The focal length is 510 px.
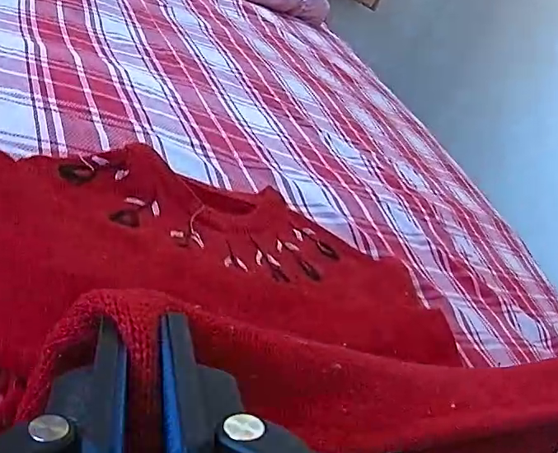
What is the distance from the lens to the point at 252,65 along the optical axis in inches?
32.00

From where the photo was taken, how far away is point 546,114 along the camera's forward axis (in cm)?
177.9

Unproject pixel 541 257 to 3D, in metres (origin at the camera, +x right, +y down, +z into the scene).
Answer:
(1.012, 0.126, 1.741)

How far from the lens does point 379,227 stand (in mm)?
608

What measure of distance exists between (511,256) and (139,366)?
2.942 feet

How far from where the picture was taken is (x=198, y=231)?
0.396m

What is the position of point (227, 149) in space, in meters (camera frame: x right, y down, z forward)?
(-0.055, -0.083, 0.544)

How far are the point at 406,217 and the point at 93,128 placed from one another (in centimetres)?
43.6

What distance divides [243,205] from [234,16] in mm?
735

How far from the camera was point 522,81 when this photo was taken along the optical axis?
73.59 inches

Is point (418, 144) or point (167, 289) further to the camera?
point (418, 144)

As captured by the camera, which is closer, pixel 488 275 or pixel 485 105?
pixel 488 275

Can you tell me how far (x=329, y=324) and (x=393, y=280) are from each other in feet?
0.474

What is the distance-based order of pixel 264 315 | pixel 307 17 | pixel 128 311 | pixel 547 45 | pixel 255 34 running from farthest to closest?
pixel 547 45 → pixel 307 17 → pixel 255 34 → pixel 264 315 → pixel 128 311

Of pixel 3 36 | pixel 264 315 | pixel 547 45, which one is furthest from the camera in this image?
pixel 547 45

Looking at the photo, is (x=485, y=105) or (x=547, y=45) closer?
(x=547, y=45)

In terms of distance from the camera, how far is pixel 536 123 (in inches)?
71.22

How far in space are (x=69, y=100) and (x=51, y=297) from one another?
257mm

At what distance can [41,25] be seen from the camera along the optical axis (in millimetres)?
551

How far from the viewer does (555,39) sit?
1.745 m

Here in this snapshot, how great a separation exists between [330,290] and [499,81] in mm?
1899

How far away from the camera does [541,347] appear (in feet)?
2.149

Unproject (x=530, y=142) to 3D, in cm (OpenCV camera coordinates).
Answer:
(102.7, -30.6, 183.1)
